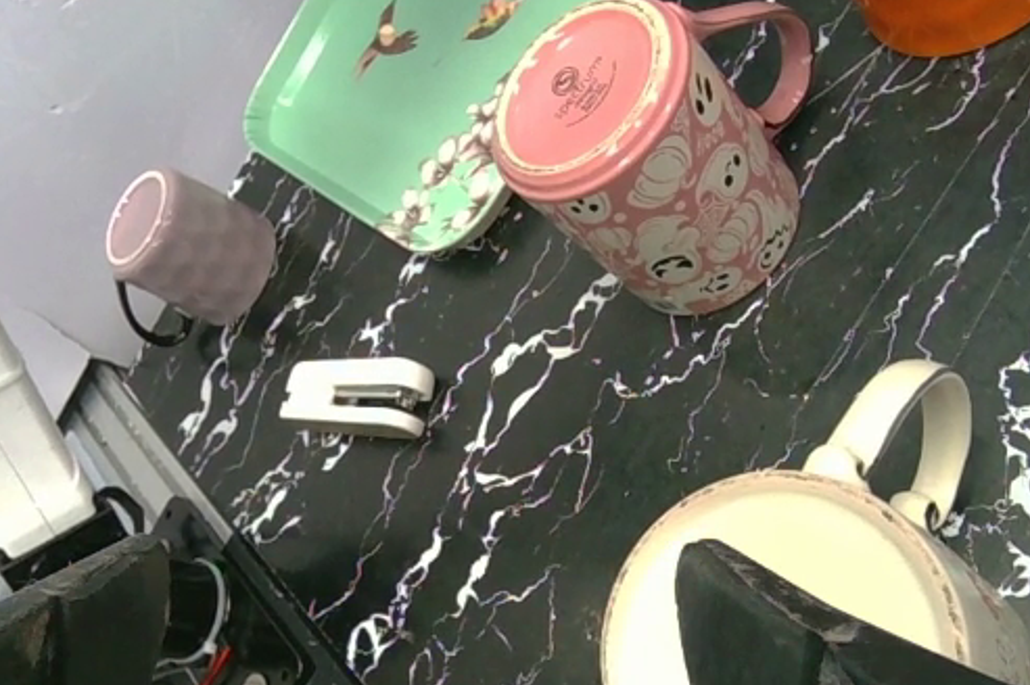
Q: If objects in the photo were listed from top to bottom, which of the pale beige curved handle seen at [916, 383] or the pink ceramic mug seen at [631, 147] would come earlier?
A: The pink ceramic mug.
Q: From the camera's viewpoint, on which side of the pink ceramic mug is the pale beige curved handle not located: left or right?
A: Left.
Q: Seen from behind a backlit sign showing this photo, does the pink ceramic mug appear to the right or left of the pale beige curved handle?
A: Right.
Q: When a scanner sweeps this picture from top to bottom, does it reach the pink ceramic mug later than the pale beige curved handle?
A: No.
